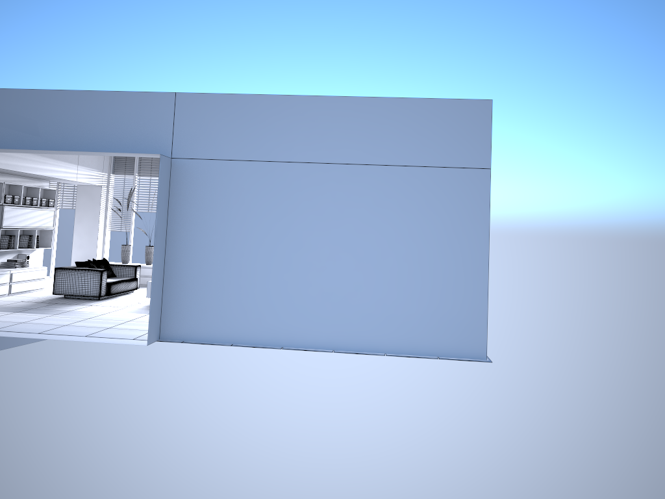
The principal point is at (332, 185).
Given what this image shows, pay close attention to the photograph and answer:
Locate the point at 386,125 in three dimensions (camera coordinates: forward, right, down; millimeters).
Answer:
(6930, 657, -735)

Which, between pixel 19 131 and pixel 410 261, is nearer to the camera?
pixel 410 261

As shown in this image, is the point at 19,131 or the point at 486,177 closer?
the point at 486,177

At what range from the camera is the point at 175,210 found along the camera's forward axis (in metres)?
7.07

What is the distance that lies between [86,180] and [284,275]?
7.64 meters

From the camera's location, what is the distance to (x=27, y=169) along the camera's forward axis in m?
10.6

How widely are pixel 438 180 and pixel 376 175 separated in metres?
0.74

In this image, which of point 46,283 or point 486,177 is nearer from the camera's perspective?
point 486,177

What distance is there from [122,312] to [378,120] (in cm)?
510

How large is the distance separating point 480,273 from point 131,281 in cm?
721

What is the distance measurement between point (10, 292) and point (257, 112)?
6.43m

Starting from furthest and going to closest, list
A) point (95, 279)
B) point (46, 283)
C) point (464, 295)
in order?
point (46, 283) > point (95, 279) > point (464, 295)

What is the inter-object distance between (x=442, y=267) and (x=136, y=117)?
4203 millimetres

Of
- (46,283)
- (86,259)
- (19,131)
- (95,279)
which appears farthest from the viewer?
(86,259)

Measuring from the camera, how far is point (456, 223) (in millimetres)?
6759

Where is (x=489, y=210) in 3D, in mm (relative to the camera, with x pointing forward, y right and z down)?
(6742, 1847, 287)

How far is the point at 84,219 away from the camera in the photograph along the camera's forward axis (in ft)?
43.7

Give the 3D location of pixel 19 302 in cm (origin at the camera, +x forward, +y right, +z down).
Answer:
(950, -519, 193)

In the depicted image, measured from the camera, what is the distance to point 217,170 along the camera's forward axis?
706cm

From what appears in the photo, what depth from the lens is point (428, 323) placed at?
22.0 feet

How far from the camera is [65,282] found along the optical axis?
10096 mm

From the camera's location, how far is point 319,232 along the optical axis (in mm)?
6893

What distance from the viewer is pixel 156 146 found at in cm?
715
